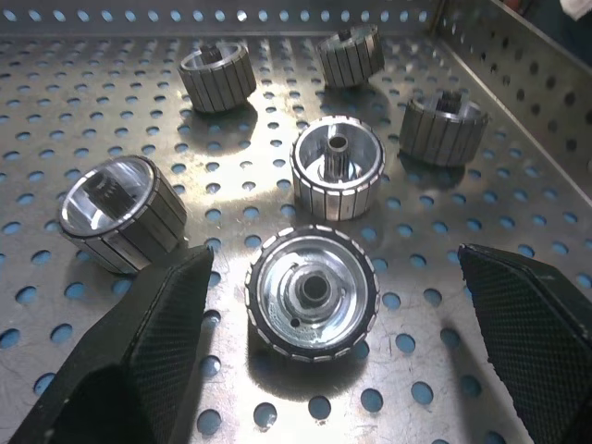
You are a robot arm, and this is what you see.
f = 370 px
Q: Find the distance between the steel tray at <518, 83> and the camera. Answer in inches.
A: 7.8 inches
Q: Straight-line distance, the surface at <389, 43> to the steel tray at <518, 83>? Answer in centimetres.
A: 9.7 centimetres
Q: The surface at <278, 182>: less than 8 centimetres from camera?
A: No
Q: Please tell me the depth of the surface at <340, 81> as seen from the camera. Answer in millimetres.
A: 205 millimetres
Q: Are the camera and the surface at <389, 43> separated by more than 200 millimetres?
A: Yes
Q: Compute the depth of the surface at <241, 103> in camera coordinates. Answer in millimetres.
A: 199 millimetres
